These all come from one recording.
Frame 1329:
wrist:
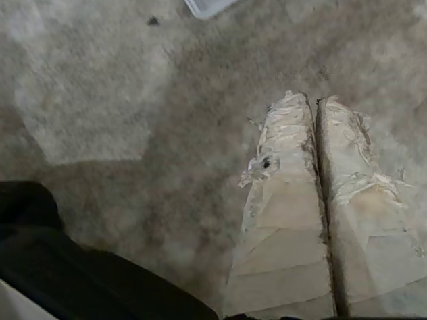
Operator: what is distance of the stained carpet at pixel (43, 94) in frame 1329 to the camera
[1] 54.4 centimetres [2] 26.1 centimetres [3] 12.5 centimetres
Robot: [1]
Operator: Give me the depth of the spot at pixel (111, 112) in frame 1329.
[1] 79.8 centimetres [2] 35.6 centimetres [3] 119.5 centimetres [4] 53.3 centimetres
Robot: [4]
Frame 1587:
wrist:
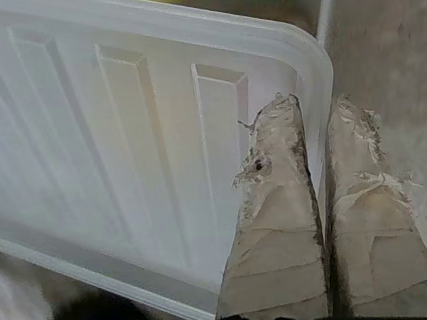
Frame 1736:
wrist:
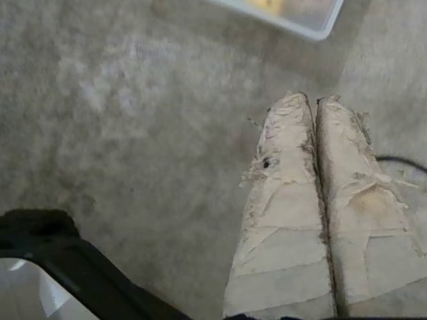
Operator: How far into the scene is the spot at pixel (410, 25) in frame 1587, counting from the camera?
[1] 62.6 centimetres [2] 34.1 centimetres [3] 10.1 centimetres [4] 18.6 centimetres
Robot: [4]
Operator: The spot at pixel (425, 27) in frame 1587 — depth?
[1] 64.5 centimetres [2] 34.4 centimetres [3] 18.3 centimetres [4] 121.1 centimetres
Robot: [3]
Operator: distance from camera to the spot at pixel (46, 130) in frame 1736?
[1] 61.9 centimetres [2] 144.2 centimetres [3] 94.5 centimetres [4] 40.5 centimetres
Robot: [1]
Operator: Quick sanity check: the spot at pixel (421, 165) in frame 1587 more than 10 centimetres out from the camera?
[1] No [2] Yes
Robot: [2]
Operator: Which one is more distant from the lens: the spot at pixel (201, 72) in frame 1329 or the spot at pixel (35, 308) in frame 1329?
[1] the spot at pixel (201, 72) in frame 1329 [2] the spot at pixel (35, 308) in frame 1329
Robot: [1]
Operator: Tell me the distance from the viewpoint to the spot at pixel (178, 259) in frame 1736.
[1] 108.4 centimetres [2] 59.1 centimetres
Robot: [2]
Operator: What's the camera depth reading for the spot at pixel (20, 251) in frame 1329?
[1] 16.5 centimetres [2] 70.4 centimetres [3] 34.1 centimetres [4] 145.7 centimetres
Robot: [3]
